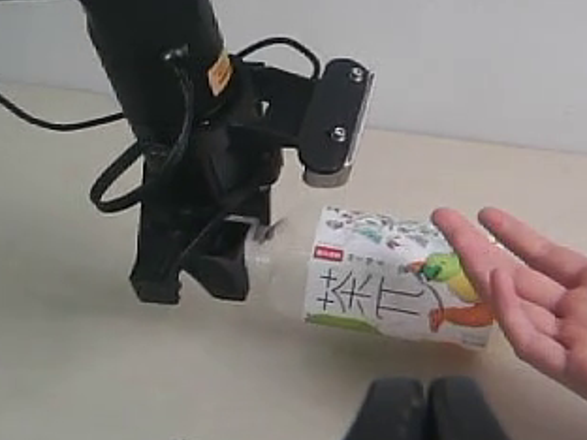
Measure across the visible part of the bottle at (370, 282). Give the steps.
Real size ≈ 6.5 cm
Edge pixels: (362, 330), (382, 215)
Size in the image = √((382 - 362)² + (330 - 215)²) = 117 px
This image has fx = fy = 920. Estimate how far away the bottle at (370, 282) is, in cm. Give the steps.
Depth = focal length × real size / size in the image = 920 × 6.5 / 117 = 51.1 cm
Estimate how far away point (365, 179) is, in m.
0.740
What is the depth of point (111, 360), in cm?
57.0
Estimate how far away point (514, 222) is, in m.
0.471
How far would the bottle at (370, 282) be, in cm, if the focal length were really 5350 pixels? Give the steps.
Depth = focal length × real size / size in the image = 5350 × 6.5 / 117 = 297.2 cm
